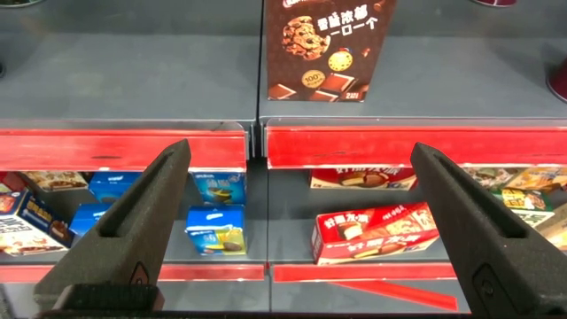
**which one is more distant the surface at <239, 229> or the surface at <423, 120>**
The surface at <239, 229> is the more distant one.

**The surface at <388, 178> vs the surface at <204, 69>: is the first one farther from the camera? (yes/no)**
yes

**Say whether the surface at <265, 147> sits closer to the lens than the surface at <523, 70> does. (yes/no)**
yes

